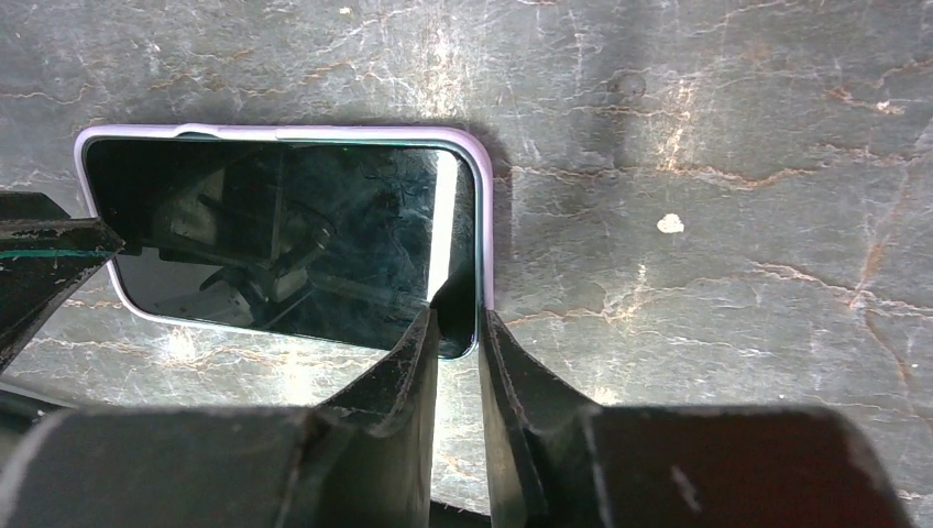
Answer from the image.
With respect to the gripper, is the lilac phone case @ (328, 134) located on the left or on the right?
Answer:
left
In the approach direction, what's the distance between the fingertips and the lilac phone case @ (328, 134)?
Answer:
0.04 meters
